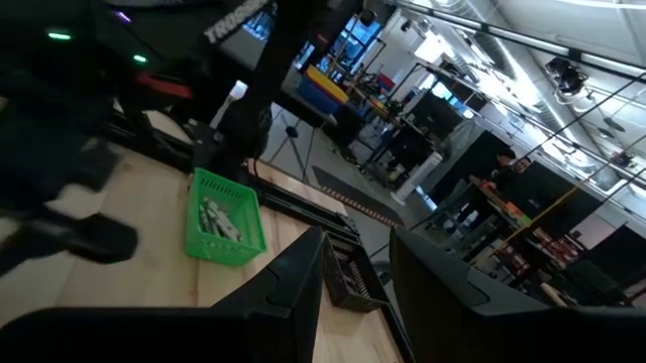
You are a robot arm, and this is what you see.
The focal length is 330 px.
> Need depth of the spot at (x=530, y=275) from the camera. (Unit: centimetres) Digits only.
313.5
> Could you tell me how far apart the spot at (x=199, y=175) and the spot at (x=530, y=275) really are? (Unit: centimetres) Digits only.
351.6
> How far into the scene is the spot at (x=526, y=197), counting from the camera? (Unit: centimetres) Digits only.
309.7
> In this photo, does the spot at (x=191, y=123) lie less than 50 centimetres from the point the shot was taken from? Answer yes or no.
no
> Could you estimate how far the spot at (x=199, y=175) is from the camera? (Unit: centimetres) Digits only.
53.5
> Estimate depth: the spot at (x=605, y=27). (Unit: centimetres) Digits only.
324.5
